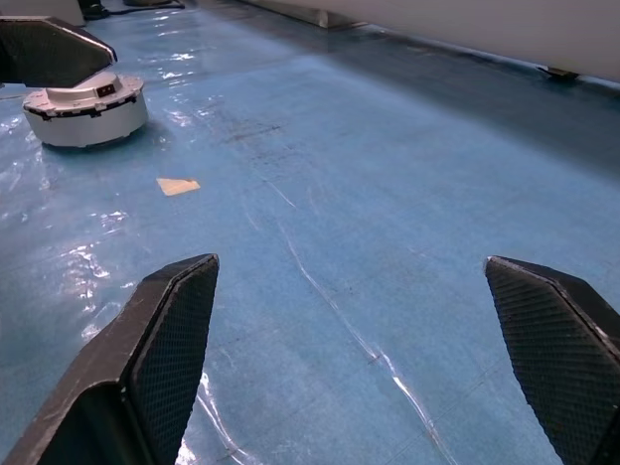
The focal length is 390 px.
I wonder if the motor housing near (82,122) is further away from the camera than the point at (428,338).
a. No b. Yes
b
